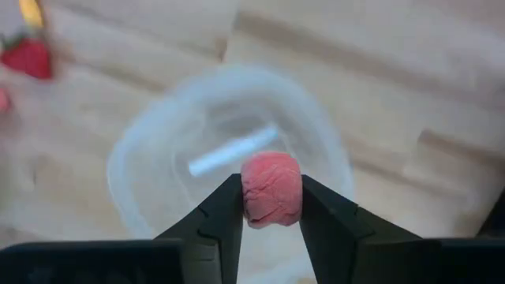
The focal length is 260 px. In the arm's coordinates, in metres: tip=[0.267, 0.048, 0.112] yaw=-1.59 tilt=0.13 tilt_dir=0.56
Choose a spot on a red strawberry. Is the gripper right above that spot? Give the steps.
Red strawberry: pixel (27, 57)
Where the gripper would land: (276, 186)
Gap right in the image ≈ -0.208 m
Gap up in the image ≈ 0.061 m
Image right, in the arm's axes = (cos(yaw), sin(yaw)) = (cos(-1.59), sin(-1.59)) = (-0.019, -1.000)
Image up, in the arm's axes = (-sin(yaw), cos(yaw)) = (1.000, -0.019)
Move = gap right × image right + gap up × image up = -0.208 × (-0.019, -1.000) + 0.061 × (1.000, -0.019) = (0.065, 0.207) m
Target = tip + move = (0.267, 0.048) + (0.065, 0.207) = (0.332, 0.255) m
Length of the move = √(0.065² + 0.207²) = 0.217 m
Lined up (within 0.02 m)? 0.217 ≥ 0.02, so no
